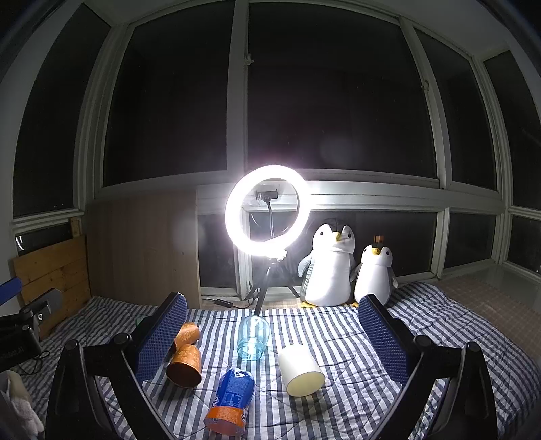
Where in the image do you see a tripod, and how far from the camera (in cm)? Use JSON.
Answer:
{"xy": [262, 292], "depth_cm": 64.8}

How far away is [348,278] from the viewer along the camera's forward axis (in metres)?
0.665

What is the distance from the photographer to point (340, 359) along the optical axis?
0.404m

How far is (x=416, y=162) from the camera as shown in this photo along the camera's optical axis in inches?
28.51

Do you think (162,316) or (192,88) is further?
(192,88)

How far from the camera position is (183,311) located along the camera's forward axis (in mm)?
105

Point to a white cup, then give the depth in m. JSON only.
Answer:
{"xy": [300, 370], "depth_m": 0.312}

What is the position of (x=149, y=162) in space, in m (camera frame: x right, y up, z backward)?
(-0.476, 0.282, -0.683)

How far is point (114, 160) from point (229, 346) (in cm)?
86.3

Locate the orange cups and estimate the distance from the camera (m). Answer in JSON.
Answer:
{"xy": [184, 362], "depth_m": 0.325}

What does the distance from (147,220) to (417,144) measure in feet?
3.814

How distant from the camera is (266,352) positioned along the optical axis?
0.454m

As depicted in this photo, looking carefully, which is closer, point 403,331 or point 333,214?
point 403,331

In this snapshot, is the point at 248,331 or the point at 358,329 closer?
the point at 248,331

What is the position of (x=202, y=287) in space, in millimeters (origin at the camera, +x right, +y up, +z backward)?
(-281, -219, -802)

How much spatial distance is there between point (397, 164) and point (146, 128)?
3.446 ft

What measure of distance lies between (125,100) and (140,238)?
2.152ft

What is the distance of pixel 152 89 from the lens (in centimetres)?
62.9

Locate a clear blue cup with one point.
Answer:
[253, 338]

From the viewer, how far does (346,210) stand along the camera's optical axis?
74.6 centimetres

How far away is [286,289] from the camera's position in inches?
30.78
